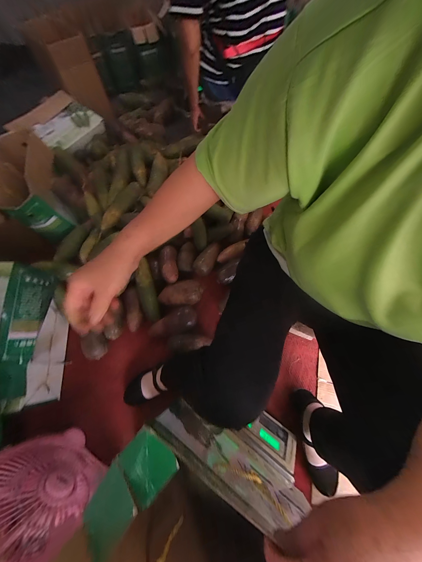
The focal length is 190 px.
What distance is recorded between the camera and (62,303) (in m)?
0.688

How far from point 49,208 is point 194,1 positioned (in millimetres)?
845

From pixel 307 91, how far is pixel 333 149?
0.047 metres

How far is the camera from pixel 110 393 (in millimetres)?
644

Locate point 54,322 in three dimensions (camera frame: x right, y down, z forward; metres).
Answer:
(-0.543, 0.146, 0.666)

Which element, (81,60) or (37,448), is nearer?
(37,448)

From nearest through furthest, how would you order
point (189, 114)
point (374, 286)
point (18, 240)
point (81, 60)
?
point (374, 286), point (18, 240), point (81, 60), point (189, 114)

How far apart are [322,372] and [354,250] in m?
0.587

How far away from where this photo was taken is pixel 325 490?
1.704 ft

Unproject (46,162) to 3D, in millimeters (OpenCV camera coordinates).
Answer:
(-701, -505, 818)

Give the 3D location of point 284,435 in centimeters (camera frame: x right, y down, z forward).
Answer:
(20.9, 43.8, 54.4)

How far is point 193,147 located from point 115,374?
0.998m

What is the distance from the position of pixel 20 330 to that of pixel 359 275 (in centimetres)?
75.7

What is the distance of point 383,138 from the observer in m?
0.136

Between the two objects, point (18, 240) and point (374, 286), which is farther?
point (18, 240)

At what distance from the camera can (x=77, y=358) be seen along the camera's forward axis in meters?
0.680

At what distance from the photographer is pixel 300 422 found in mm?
566

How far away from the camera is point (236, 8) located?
0.638 m

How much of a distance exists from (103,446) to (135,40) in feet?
6.515

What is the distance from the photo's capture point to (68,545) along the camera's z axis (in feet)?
0.742

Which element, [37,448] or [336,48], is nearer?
[336,48]

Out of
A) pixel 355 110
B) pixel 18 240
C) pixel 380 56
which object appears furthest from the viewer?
pixel 18 240

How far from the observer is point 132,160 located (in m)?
0.751
